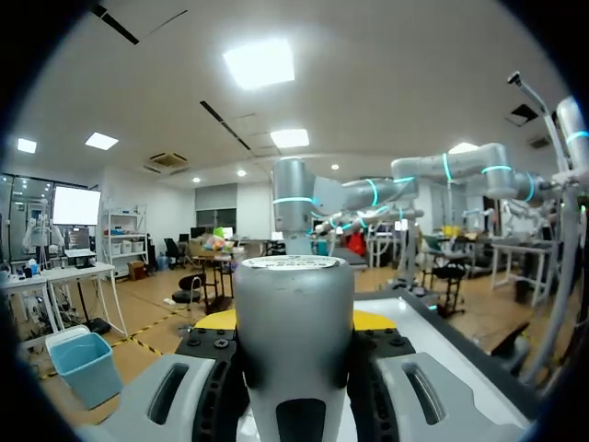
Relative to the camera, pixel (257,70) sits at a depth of 139 cm.
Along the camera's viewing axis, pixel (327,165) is 441 cm out.
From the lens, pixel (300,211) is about 46 cm away.
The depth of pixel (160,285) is 288 cm.
